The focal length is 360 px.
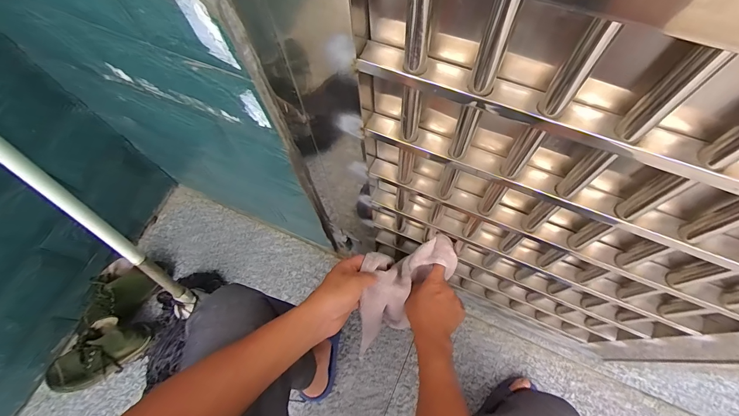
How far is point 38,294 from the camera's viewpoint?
83.4 centimetres

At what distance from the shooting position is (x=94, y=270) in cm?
91.5

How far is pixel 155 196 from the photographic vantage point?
103.6 centimetres

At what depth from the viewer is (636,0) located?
508mm

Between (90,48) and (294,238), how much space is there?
0.627m

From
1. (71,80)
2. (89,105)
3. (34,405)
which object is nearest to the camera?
(71,80)

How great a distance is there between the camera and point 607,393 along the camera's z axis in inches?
32.90

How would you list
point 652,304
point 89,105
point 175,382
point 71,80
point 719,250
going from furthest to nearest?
point 89,105, point 71,80, point 652,304, point 175,382, point 719,250

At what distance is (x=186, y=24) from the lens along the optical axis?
0.331 m

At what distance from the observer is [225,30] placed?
32.0 centimetres

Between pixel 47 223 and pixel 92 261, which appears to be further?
pixel 92 261

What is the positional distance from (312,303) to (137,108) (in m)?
0.502

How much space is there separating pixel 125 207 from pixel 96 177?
146 mm

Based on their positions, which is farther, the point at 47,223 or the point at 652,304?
the point at 47,223

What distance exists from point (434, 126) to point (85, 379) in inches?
40.64

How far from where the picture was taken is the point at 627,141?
0.259 meters

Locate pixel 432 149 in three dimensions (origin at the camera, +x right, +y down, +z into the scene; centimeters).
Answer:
(6.8, -6.3, 38.6)

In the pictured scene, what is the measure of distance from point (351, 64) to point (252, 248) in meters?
0.806

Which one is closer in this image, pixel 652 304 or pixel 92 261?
pixel 652 304

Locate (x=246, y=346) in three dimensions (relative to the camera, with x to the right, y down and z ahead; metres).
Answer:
(-0.141, 0.159, 0.413)

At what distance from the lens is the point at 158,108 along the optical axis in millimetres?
620

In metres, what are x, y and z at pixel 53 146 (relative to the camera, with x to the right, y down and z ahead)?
(-0.622, -0.120, 0.710)

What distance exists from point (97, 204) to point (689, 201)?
1064 millimetres
